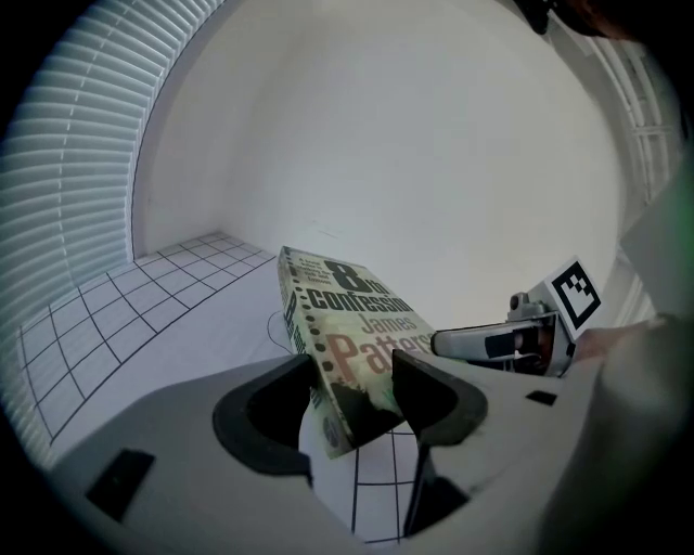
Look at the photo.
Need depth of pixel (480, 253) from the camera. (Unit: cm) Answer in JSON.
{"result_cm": 46.7}
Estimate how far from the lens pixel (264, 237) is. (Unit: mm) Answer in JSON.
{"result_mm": 474}
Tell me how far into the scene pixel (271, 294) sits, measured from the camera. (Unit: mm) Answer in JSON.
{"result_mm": 330}
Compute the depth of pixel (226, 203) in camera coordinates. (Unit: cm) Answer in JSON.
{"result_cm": 43.1}
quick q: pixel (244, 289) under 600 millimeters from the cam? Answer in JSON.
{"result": true}
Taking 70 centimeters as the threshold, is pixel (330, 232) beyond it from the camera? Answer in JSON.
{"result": false}
